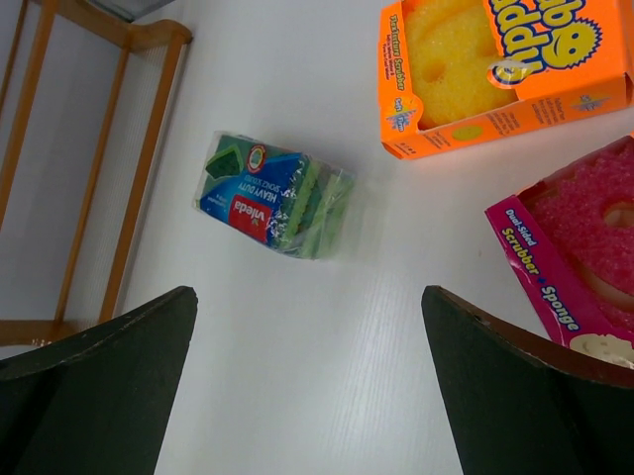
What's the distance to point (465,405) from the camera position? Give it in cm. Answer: Roughly 10.9 centimetres.
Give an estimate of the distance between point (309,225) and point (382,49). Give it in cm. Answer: Roughly 13.5 centimetres.
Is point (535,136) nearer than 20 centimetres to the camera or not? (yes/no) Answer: No.
